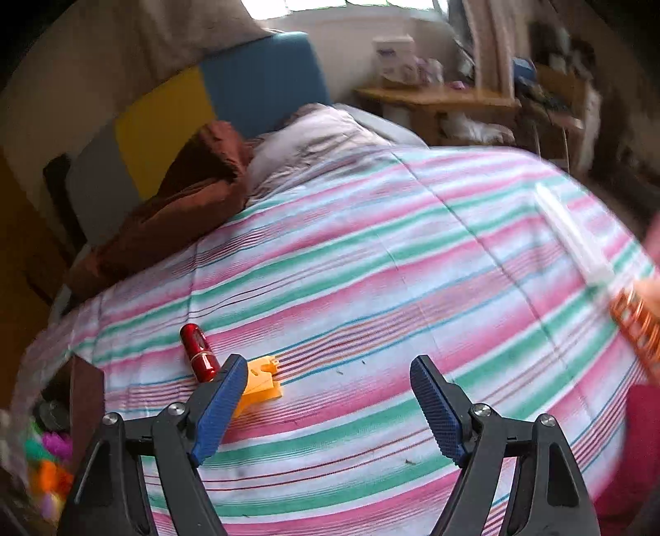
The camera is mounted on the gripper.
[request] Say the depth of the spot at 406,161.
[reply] 350 mm
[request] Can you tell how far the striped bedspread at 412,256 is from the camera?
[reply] 240 mm
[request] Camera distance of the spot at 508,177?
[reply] 291 mm
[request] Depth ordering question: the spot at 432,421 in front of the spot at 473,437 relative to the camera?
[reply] No
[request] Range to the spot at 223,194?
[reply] 302 mm
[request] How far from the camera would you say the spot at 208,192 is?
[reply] 310 mm
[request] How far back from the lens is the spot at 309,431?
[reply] 163 mm
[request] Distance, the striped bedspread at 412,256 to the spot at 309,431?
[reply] 183 mm
